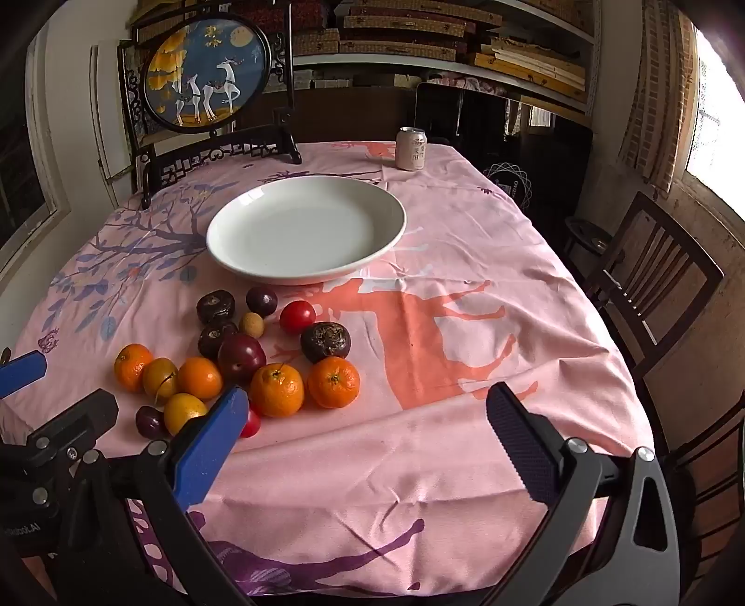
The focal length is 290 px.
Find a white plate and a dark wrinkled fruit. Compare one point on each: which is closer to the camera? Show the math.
White plate: pixel (298, 230), depth ≈ 36.3 cm
Dark wrinkled fruit: pixel (324, 339), depth ≈ 22.4 cm
Comparison: 22.4 < 36.3
Answer: dark wrinkled fruit
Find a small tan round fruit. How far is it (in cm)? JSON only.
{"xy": [252, 325], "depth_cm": 23.6}
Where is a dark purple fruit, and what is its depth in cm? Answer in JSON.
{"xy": [260, 297], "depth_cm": 25.0}
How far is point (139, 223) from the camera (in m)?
0.42
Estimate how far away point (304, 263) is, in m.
0.32
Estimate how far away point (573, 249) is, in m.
1.21
